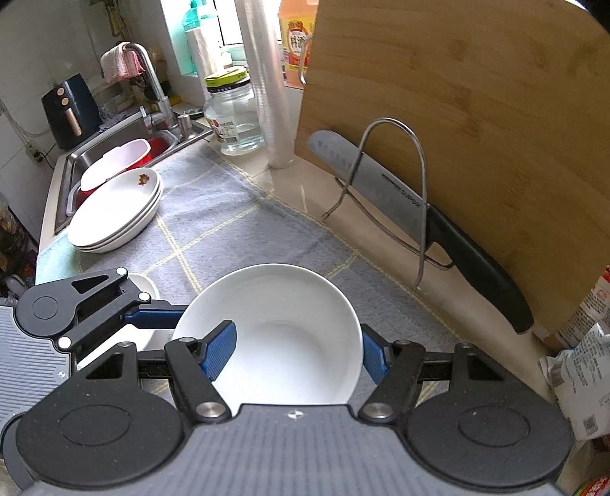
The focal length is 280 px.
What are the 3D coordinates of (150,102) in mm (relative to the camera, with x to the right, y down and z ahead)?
(-589, -637, 909)

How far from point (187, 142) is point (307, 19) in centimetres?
37.2

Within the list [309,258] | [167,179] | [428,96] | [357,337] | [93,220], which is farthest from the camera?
[167,179]

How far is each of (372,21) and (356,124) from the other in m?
0.114

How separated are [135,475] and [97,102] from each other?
5.317 feet

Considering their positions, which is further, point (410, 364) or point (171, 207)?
point (171, 207)

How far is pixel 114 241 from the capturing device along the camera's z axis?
1.093 feet

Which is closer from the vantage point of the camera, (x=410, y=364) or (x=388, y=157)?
(x=410, y=364)

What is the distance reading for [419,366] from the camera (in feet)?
0.249

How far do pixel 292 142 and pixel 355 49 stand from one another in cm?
20.7

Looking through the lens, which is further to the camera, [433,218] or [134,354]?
[433,218]

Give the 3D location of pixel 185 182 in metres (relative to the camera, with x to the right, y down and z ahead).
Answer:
(-0.189, -0.133, 0.449)

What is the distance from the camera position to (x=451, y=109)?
0.180 meters

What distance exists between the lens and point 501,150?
0.161m

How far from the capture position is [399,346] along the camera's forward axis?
0.312ft

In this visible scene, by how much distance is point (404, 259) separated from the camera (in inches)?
11.38

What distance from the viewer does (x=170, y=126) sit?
67.8 cm

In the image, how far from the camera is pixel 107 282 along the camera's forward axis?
6.01 inches

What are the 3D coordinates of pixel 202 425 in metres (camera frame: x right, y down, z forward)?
(-0.020, 0.035, 0.051)

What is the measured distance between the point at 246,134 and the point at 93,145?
823 mm

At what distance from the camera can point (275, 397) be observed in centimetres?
13.9

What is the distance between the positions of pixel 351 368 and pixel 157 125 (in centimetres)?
80.9

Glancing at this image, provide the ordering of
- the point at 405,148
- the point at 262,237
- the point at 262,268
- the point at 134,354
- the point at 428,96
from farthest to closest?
the point at 262,237 > the point at 405,148 > the point at 428,96 > the point at 262,268 > the point at 134,354
